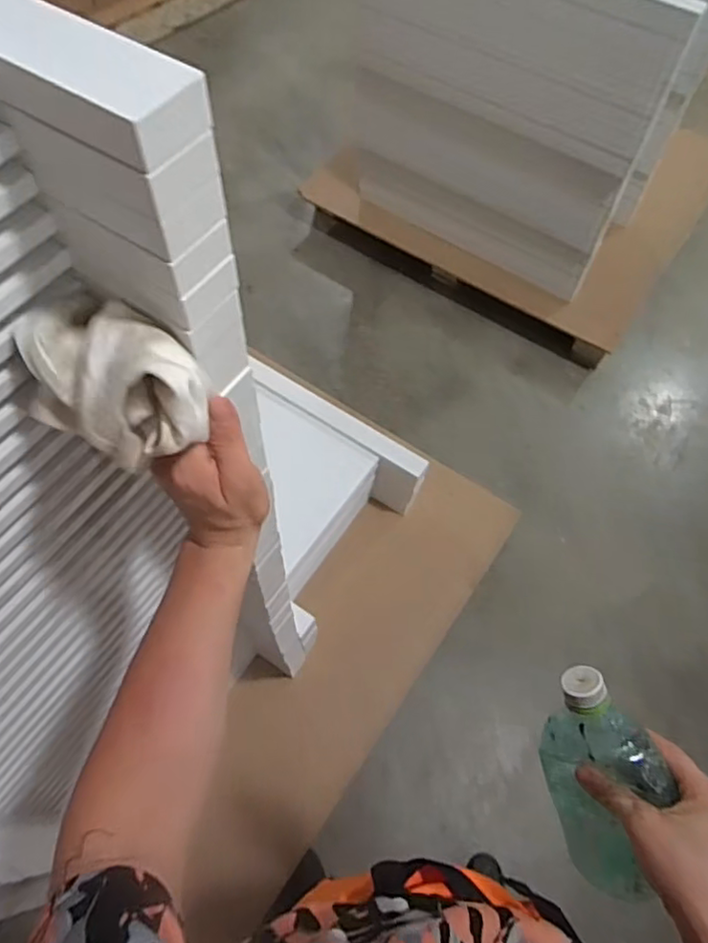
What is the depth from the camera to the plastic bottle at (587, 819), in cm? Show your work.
Edges: (573, 666), (648, 897)
True size across the view ≈ 18.7 cm
Apparent size = sqrt((648 - 573)^2 + (897 - 666)^2) = 243 px
Focal length ≈ 630 px
Distance = focal length * true size / apparent size = 630 * 18.7 / 243 = 48.5 cm
